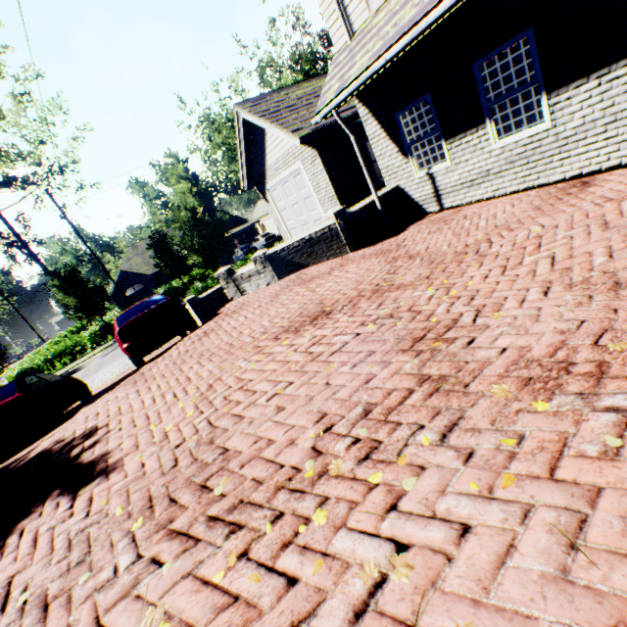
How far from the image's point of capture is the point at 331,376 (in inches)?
131

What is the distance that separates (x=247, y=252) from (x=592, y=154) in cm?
3046

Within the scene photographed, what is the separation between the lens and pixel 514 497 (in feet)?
5.35

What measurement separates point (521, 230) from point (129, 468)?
611 centimetres

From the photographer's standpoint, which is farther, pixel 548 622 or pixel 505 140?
pixel 505 140

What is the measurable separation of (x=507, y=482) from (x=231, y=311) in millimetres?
7193

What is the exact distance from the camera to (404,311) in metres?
3.98

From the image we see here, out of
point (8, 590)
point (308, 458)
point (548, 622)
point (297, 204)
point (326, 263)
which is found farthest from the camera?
point (297, 204)

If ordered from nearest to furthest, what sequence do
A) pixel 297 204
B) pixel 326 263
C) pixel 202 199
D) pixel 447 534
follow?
pixel 447 534 → pixel 326 263 → pixel 297 204 → pixel 202 199

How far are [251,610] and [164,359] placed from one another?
6.16m

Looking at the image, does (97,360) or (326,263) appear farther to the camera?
(97,360)

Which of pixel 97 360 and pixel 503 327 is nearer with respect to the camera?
pixel 503 327

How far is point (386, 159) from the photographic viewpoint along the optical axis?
337 inches

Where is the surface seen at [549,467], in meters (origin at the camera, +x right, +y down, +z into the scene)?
(1.27, 0.83, 1.69)

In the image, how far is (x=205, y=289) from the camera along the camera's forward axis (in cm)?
1678

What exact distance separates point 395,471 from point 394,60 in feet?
22.8

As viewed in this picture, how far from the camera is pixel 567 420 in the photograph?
73.9 inches

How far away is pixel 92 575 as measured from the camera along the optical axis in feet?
7.63

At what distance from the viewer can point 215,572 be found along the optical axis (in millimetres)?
1930

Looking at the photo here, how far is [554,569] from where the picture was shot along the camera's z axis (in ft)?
4.35

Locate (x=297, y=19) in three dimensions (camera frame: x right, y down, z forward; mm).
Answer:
(-1756, -31987, 34062)

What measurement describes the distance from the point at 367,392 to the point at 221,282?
7.12 meters

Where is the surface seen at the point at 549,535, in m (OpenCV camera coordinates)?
(1.08, 1.02, 1.44)
